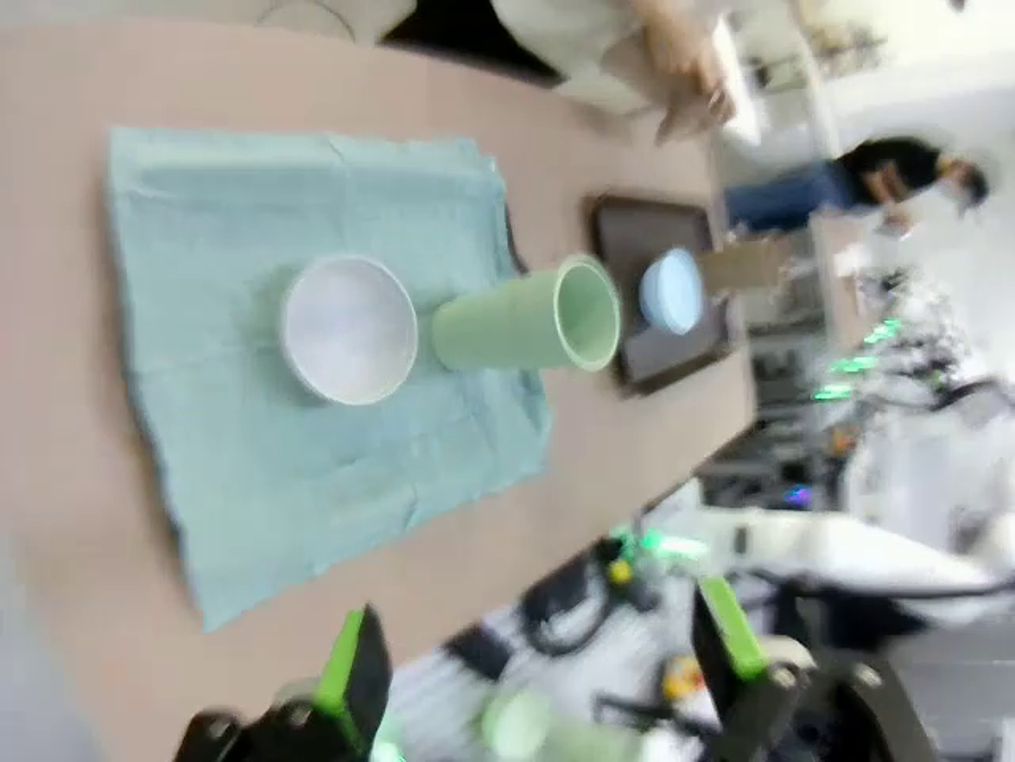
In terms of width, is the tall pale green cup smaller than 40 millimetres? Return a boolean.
false
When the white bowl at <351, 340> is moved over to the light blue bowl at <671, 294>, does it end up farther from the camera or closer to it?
farther
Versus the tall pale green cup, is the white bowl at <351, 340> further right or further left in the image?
left
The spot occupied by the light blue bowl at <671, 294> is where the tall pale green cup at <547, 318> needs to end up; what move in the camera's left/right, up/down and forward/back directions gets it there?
226 millimetres to the right; 92 millimetres up; 402 millimetres forward
